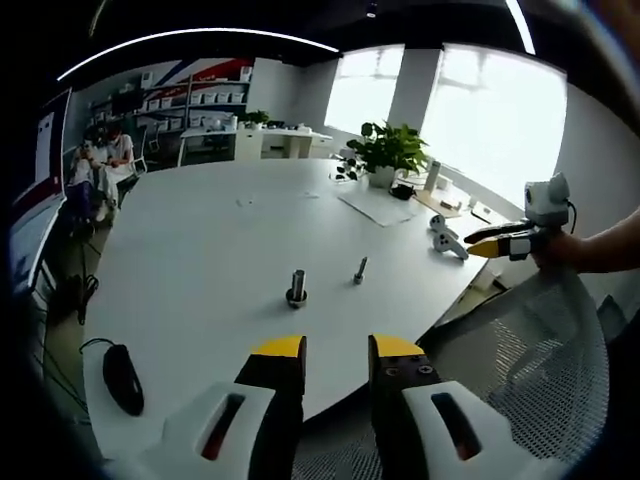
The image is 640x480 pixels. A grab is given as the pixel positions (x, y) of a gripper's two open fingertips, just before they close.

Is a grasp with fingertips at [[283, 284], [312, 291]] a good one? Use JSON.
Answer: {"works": true}

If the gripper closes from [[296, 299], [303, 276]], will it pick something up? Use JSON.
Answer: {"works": true}

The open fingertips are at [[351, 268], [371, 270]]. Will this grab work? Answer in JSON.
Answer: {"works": true}

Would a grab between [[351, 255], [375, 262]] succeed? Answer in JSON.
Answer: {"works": false, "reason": "misses"}

